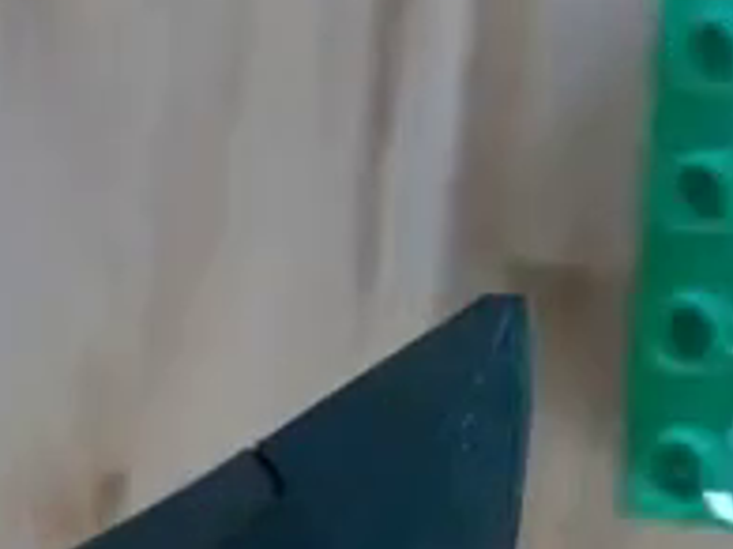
pixel (99, 253) / the table at (148, 16) distance: 1.4 inches
closest to lens, the table at (148, 16) or pixel (400, 475): pixel (400, 475)
nearest to cam (pixel (539, 257)|pixel (99, 253)): pixel (539, 257)
